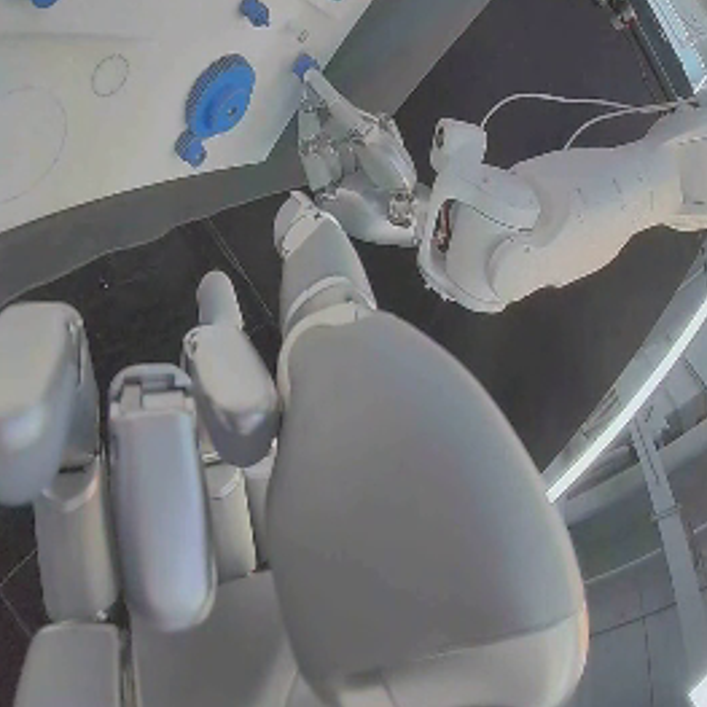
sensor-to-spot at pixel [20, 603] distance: 391 mm.
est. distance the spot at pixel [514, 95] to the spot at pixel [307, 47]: 572 mm.
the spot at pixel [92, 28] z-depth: 110 mm.
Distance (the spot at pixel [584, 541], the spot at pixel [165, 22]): 3015 mm.
